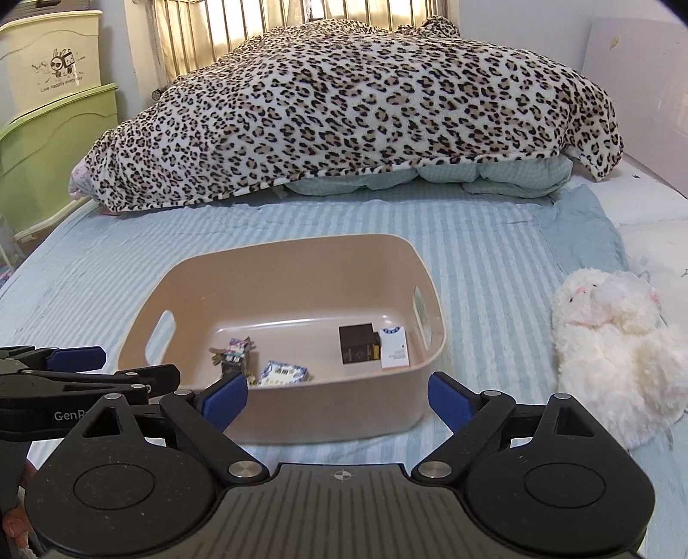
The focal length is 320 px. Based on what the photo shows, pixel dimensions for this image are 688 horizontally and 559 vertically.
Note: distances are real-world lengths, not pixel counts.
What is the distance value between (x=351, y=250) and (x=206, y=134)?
0.519 meters

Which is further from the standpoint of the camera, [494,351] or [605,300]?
[494,351]

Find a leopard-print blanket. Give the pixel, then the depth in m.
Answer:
(353, 108), 0.542 m

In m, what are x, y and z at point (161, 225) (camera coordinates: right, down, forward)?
(-0.451, -0.191, 0.690)

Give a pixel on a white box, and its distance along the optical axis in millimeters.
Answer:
(394, 347), 363 millimeters

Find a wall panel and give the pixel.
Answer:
(637, 95)

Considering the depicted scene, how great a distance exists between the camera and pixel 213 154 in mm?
630

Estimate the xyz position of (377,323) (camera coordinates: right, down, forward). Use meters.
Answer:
(0.043, 0.027, 0.409)

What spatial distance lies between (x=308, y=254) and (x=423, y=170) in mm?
433

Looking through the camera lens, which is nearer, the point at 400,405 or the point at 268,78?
the point at 400,405

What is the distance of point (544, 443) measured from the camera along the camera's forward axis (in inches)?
2.36

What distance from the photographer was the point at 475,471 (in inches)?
2.16

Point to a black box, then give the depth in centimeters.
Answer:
(358,343), 35.5 centimeters

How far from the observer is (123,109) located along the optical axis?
42.78 inches

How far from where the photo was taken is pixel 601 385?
0.208m

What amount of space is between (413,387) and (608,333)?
0.728ft

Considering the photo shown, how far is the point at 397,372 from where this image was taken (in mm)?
212

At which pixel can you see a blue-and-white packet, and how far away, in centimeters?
(284, 373), 33.7 centimeters

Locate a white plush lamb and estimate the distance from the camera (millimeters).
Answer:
(611, 340), 238 millimeters

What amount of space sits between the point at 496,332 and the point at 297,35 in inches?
56.26

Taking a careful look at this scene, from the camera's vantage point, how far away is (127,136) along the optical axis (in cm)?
67.1

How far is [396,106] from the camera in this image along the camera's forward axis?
0.529 meters
